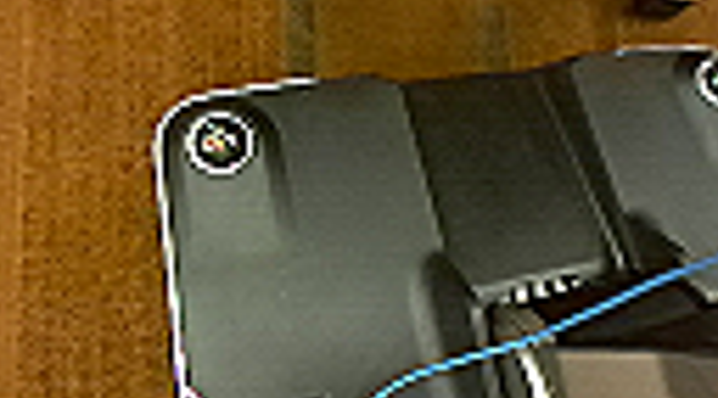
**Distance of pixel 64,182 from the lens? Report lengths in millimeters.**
I'd estimate 700mm.

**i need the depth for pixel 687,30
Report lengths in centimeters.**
Roughly 91.9cm from the viewpoint.

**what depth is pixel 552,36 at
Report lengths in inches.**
Roughly 34.1in from the viewpoint.

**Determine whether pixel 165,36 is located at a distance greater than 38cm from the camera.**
yes

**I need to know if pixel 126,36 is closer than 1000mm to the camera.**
yes

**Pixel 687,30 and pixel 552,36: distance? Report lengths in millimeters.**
I get 292mm.

